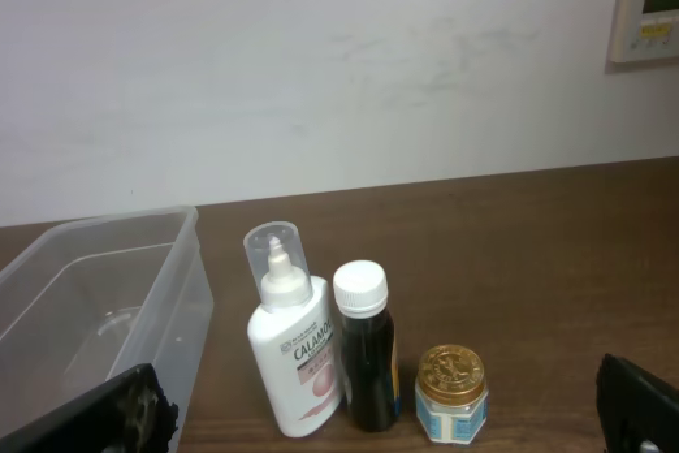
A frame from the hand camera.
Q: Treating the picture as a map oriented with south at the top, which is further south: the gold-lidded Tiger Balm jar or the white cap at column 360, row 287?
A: The white cap.
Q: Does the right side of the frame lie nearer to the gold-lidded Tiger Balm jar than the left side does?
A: Yes.
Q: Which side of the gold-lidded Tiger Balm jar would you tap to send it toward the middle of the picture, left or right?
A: Right.
